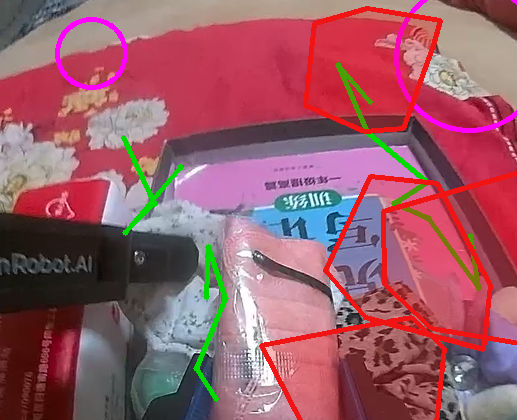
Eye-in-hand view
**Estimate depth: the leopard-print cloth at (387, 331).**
14 cm.

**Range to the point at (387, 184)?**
30 cm.

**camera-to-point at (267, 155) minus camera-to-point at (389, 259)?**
9 cm.

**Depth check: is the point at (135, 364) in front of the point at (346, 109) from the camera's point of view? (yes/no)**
Yes.

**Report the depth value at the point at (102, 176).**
35 cm.

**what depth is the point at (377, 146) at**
33 cm.

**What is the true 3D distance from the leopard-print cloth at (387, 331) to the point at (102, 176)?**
30 cm.

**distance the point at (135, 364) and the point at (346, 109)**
32 cm.

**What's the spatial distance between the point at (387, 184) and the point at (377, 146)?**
5 cm.

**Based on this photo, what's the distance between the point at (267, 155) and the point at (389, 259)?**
14 cm.

